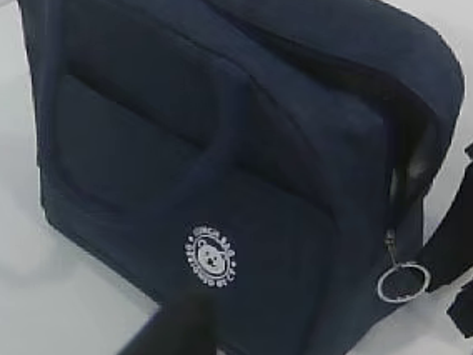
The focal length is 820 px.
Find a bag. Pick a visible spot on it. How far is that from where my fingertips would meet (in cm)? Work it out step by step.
Where the fingertips would meet: at (345, 344), depth: about 12.0 cm
Bag: at (215, 124), depth: about 38.7 cm
Forward = object depth - fingertip depth = 38.7 - 12.0 = 26.7 cm
Right of the fingertips: about -5.6 cm
Down from the fingertips: about -3.4 cm
Total distance = sqrt(forward^2 + right^2 + down^2) = sqrt(26.7^2 + (-5.6)^2 + (-3.4)^2) = 27.5 cm
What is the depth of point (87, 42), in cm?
41.7
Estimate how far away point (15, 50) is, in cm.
67.5
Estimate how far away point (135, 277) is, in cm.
49.2
